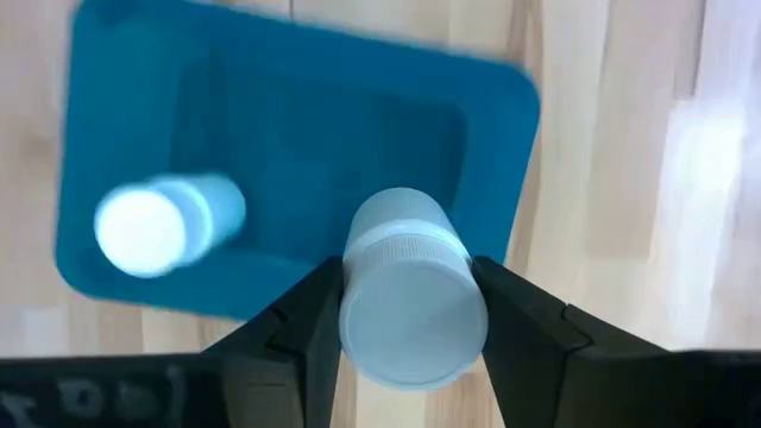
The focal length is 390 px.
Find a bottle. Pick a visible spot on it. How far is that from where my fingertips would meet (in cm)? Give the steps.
Where the fingertips would meet: at (414, 277), depth ≈ 10.9 cm
Bottle: at (414, 289), depth ≈ 8.6 cm
Ahead = object depth - fingertip depth = 8.6 - 10.9 = -2.3 cm
Right of the fingertips ≈ -0.2 cm
Down from the fingertips ≈ -0.1 cm
Distance = √(ahead² + right² + down²) = √((-2.3)² + (-0.2)² + (-0.1)²) = 2.3 cm
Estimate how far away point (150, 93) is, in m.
0.201
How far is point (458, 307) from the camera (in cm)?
8.7
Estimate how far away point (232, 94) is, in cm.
21.4
